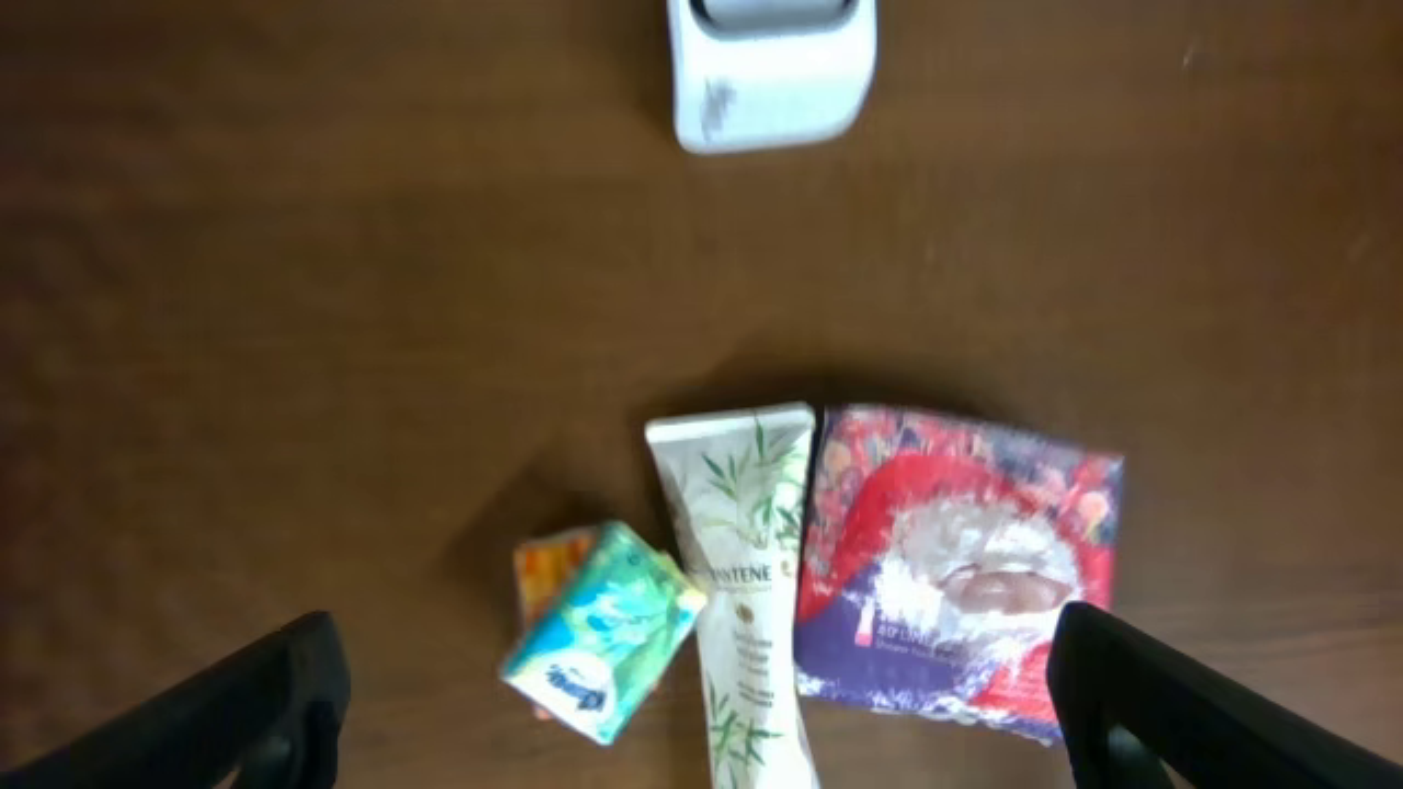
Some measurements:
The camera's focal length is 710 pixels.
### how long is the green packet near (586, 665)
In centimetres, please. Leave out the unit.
7.8

